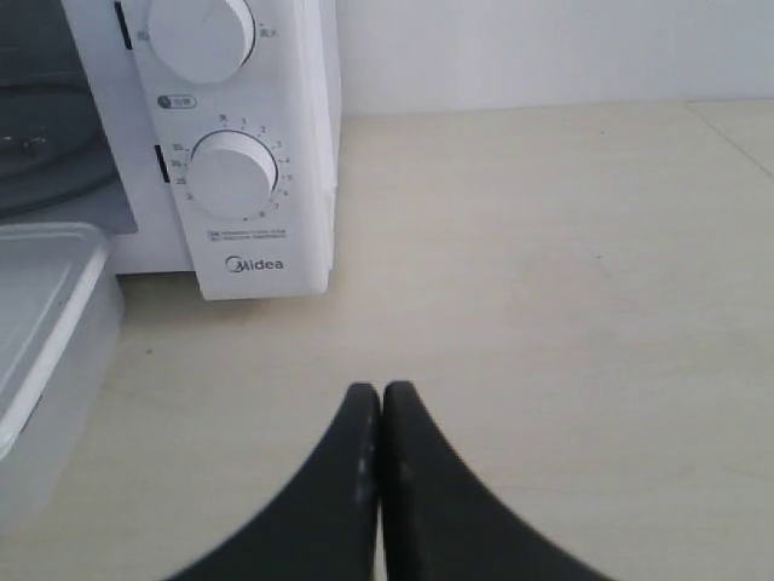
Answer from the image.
> How far to the side of the end effector does the container at (42,339) lie?
A: 16.4 centimeters left B: 16.4 centimeters right
A
